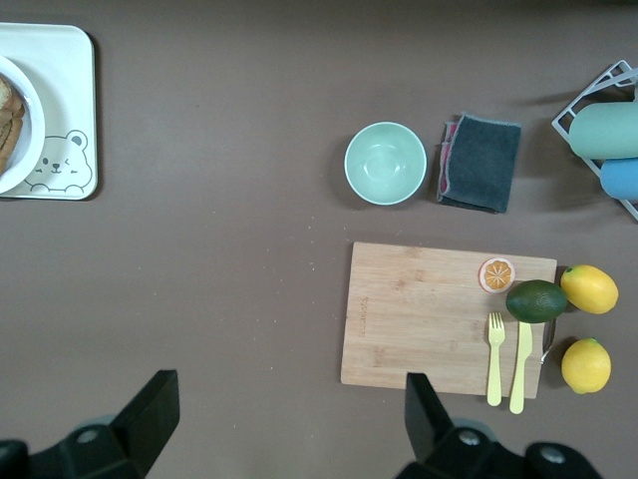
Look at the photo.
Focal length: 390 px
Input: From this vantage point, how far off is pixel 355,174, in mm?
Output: 592 mm
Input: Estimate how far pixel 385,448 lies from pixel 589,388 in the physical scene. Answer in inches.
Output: 13.5 in
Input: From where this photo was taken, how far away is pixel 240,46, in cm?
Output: 60.1 cm
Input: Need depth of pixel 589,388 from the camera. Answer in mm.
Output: 598 mm
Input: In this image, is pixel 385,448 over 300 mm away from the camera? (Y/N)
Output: Y
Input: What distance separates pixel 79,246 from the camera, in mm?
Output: 636 mm
